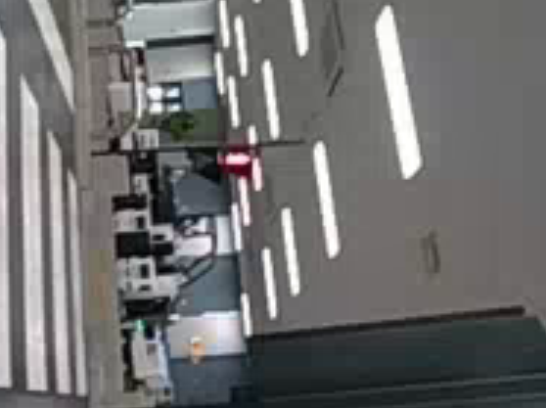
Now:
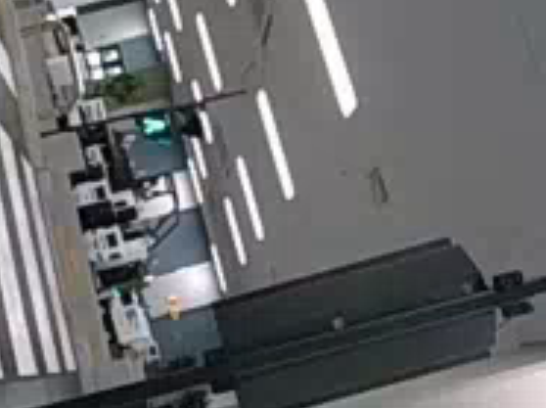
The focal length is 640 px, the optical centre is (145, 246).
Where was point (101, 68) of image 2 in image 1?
[160, 103]
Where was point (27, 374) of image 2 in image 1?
[36, 389]
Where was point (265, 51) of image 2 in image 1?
[330, 102]
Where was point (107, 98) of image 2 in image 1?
[162, 131]
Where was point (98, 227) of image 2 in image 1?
[132, 256]
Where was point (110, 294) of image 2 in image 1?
[133, 326]
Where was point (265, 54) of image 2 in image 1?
[330, 105]
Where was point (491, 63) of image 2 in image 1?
out of view
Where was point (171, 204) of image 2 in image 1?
[209, 246]
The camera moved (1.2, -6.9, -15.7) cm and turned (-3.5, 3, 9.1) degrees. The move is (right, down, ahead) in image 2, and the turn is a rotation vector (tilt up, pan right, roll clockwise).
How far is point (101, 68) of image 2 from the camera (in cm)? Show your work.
Same point in image 1: (160, 103)
Lens distortion: small
Without the rotation = (160, 103) rotated by (3.5, -3, -9.1) degrees = (100, 63)
Disparity in y = 63 - 68 = -5 px, too small to triangulate
Depth by eye ~ 826.3 cm
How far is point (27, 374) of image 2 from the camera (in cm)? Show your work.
Same point in image 1: (36, 389)
Lens distortion: small
Without the rotation = (36, 389) rotated by (3.5, -3, -9.1) degrees = (24, 368)
Disparity in y = 368 - 374 = -6 px, too small to triangulate
Depth by eye ~ 433.3 cm
